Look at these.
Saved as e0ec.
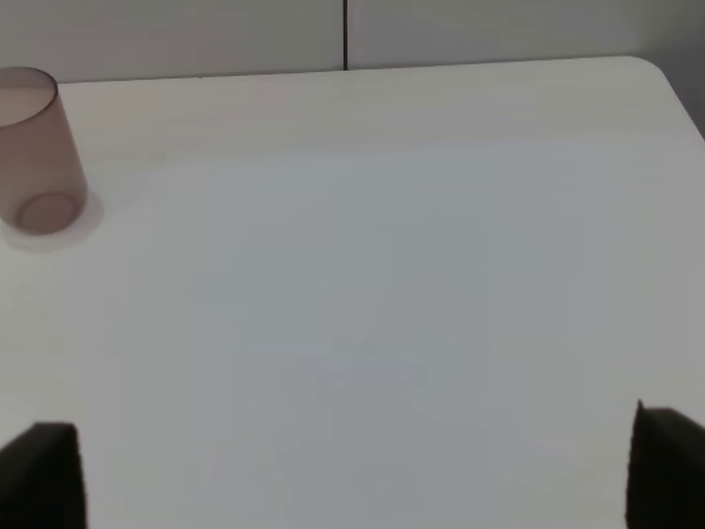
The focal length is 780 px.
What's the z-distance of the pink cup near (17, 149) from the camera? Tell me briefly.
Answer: Around 49.8 centimetres.
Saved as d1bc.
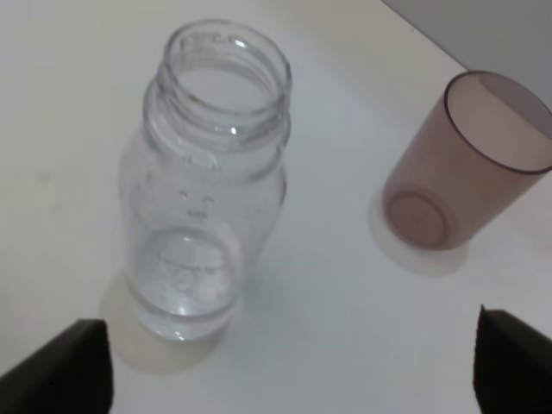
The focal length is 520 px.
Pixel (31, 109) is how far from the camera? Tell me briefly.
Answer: Roughly 32.9 centimetres.
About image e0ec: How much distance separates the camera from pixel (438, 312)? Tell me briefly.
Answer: Pixel (438, 312) sits about 49.3 centimetres away.
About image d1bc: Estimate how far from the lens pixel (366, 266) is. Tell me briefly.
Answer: Estimated at 33.4 centimetres.
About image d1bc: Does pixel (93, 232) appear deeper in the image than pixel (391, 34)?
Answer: no
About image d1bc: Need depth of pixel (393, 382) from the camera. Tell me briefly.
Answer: Around 29.6 centimetres.
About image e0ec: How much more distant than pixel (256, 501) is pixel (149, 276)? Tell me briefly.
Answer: It's 10.9 centimetres deeper.
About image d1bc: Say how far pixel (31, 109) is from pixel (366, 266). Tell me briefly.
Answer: About 23.1 centimetres apart.
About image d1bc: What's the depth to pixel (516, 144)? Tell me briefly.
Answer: That's 32.7 centimetres.
